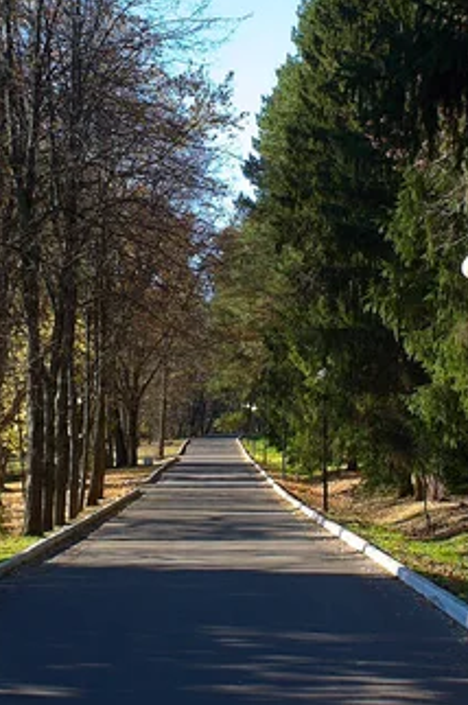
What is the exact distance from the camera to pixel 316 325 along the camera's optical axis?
31951mm

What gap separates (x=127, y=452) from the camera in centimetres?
7822

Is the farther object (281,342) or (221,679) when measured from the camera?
(281,342)

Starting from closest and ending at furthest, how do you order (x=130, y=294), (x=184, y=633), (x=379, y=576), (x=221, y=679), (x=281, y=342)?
(x=221, y=679), (x=184, y=633), (x=379, y=576), (x=130, y=294), (x=281, y=342)

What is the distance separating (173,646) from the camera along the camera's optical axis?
1182 cm

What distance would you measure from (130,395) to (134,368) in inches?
192

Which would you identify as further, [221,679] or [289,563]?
[289,563]

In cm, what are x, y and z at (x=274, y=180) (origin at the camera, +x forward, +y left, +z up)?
(3850, -118, 502)

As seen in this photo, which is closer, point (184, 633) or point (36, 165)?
point (184, 633)

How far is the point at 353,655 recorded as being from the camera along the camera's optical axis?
37.4ft

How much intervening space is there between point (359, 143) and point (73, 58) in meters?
6.02

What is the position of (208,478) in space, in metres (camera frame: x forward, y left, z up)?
(57.35, 1.07, -5.36)

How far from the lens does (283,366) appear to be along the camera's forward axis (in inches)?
1875

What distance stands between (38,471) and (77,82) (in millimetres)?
7451

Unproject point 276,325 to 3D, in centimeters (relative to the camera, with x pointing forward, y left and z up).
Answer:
(4817, -155, 100)

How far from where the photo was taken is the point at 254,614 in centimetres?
1422

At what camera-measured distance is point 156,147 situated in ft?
83.6

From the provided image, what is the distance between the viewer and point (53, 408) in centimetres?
2806

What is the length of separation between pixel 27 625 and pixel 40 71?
1379cm

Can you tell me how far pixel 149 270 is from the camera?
88.2ft

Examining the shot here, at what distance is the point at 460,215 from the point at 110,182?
9.55 metres

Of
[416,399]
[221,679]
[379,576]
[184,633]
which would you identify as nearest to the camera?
[221,679]

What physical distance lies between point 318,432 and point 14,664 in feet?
103
